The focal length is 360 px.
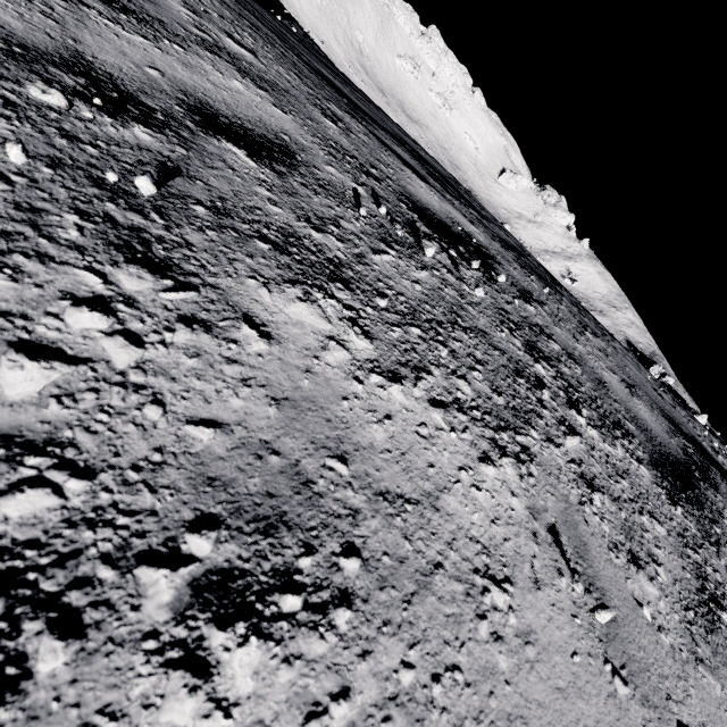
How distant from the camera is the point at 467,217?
3289 millimetres

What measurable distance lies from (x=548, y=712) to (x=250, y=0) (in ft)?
21.9

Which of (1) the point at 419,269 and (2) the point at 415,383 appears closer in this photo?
(2) the point at 415,383

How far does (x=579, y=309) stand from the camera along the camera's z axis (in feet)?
15.4

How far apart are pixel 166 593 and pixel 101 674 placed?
92mm

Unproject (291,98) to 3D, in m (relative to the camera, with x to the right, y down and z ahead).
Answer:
(-0.39, -1.45, 1.98)

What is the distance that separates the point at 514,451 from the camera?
3.85ft

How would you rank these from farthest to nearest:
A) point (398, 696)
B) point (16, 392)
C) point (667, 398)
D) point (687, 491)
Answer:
point (667, 398)
point (687, 491)
point (398, 696)
point (16, 392)

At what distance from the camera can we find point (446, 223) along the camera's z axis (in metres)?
2.53

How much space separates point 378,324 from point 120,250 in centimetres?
68

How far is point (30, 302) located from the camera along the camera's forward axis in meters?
0.60

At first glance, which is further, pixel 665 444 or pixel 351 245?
pixel 665 444

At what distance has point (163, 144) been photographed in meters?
1.04

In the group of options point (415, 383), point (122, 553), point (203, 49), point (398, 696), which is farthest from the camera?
point (203, 49)

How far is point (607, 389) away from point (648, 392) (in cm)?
155

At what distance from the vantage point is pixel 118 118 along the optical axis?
1.00 m

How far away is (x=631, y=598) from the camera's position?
1084 mm

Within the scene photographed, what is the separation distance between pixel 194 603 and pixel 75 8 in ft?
5.91

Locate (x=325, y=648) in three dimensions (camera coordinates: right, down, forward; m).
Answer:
(-0.06, 0.43, 0.55)

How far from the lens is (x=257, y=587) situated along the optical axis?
1.80 ft

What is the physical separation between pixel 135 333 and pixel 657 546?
75.7 inches

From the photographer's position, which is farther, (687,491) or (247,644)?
(687,491)

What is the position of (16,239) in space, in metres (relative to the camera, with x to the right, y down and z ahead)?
(-0.61, -0.22, 0.64)
